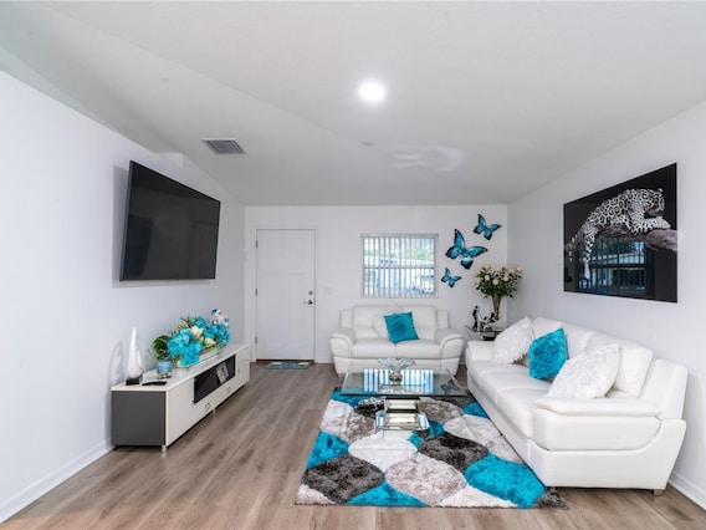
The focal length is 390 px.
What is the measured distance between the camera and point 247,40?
7.63 ft

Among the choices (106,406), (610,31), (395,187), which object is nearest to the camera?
(610,31)

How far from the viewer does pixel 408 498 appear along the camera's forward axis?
89.5 inches

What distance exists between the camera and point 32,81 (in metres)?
3.03

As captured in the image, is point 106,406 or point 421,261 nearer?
point 106,406

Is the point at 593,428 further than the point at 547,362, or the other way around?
the point at 547,362

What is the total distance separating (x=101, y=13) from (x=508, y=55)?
2345mm

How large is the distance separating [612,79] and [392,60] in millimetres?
1266

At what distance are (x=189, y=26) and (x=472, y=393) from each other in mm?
3909

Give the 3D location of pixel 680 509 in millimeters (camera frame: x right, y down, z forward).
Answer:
(1831, 1365, 2181)

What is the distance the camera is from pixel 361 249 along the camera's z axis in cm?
580

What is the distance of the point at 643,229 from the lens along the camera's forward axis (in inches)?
107

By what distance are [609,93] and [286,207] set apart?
4.33 meters

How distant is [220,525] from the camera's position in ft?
6.76

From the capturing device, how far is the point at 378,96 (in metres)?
2.83

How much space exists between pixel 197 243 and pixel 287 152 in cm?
131

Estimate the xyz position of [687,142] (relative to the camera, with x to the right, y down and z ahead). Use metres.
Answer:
(2.04, -0.74, 2.38)

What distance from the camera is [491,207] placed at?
5.68m

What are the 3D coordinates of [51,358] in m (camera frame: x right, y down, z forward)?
(-1.85, 0.58, 2.45)

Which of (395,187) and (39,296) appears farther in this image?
(395,187)

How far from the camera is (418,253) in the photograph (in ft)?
19.0

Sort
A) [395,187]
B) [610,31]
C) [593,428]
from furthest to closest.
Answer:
[395,187] → [593,428] → [610,31]

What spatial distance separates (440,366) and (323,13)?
399 cm
